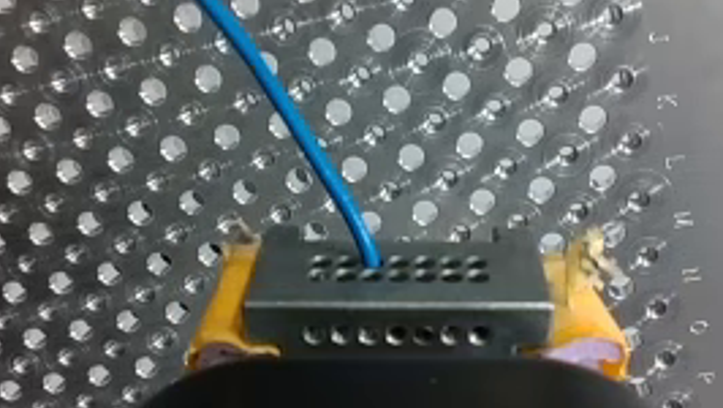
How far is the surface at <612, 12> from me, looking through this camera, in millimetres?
around 250 millimetres
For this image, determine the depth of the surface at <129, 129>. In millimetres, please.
around 287 millimetres
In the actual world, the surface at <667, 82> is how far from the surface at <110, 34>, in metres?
around 0.182 metres
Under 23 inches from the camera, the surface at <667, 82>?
yes
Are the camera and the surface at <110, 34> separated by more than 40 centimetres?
no
